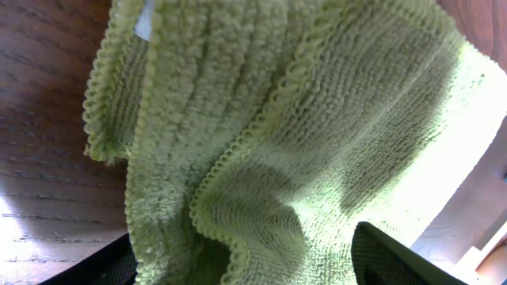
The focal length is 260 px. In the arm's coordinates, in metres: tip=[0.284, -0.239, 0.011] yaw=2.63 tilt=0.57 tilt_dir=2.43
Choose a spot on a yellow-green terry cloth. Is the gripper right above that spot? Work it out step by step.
Yellow-green terry cloth: at (299, 115)
Where the gripper would land: (250, 230)
Gap right in the image ≈ 0.019 m
Gap up in the image ≈ 0.044 m
Image right, in the arm's axes = (cos(yaw), sin(yaw)) = (cos(2.63), sin(2.63)) = (-0.872, 0.490)
Image up, in the arm's axes = (-sin(yaw), cos(yaw)) = (-0.490, -0.872)
Move = gap right × image right + gap up × image up = 0.019 × (-0.872, 0.490) + 0.044 × (-0.490, -0.872) = (-0.038, -0.029) m
Goal = tip + move = (0.284, -0.239) + (-0.038, -0.029) = (0.246, -0.268) m
Length of the move = √((-0.038)² + (-0.029)²) = 0.048 m
Lined up (within 0.02 m)? 0.048 ≥ 0.02, so no
